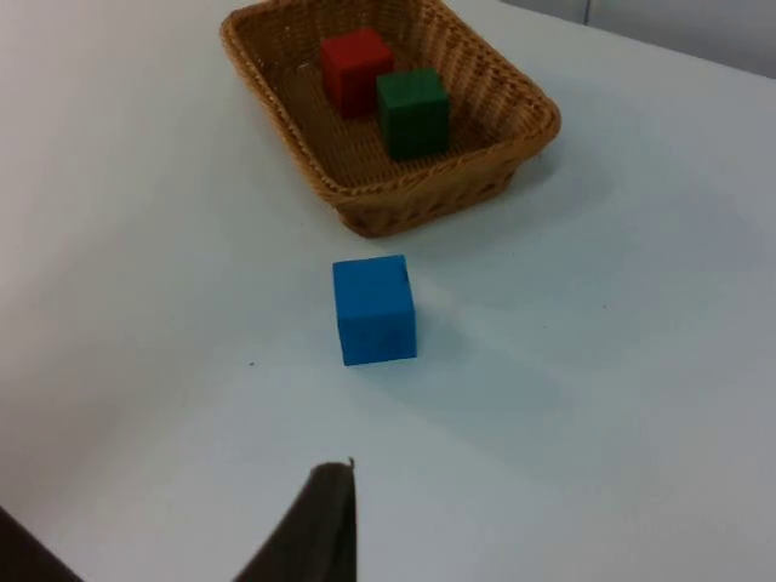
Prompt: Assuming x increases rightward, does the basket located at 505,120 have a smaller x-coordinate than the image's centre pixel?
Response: no

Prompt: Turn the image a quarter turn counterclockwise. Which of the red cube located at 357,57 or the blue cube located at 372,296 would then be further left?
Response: the red cube

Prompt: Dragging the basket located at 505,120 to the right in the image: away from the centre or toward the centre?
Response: away from the centre

